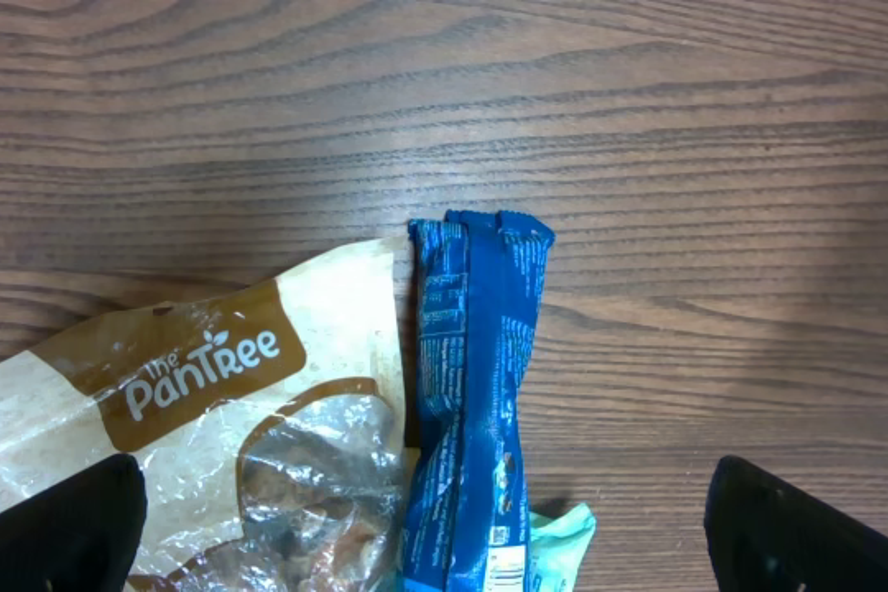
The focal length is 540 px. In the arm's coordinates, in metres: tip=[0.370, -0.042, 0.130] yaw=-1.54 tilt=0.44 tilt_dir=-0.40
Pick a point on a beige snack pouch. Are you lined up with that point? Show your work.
Beige snack pouch: pixel (239, 387)
Where the gripper would land: (359, 371)
Gap right in the picture: about -0.043 m
Gap up in the picture: about -0.004 m
Picture right, in the arm's axes = (cos(yaw), sin(yaw)) = (cos(-1.54), sin(-1.54)) = (0.031, -1.000)
Picture up, in the arm's axes = (-sin(yaw), cos(yaw)) = (1.000, 0.031)
Move = gap right * picture right + gap up * picture up = -0.043 * (0.031, -1.000) + (-0.004) * (1.000, 0.031) = (-0.005, 0.043) m
New position = tip + move = (0.370, -0.042) + (-0.005, 0.043) = (0.365, 0.001) m
Distance to move = sqrt((-0.005)^2 + 0.043^2) = 0.043 m
Lined up (within 0.02 m)? 0.043 >= 0.02, so no
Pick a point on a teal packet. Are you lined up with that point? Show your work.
Teal packet: pixel (559, 536)
Where the gripper would land: (359, 371)
Gap right in the picture: about 0.090 m
Gap up in the picture: about -0.080 m
Picture right, in the arm's axes = (cos(yaw), sin(yaw)) = (cos(-1.54), sin(-1.54)) = (0.031, -1.000)
Picture up, in the arm's axes = (-sin(yaw), cos(yaw)) = (1.000, 0.031)
Move = gap right * picture right + gap up * picture up = 0.090 * (0.031, -1.000) + (-0.080) * (1.000, 0.031) = (-0.077, -0.092) m
New position = tip + move = (0.370, -0.042) + (-0.077, -0.092) = (0.293, -0.134) m
Distance to move = sqrt((-0.077)^2 + (-0.092)^2) = 0.120 m
Lined up (within 0.02 m)? 0.120 >= 0.02, so no
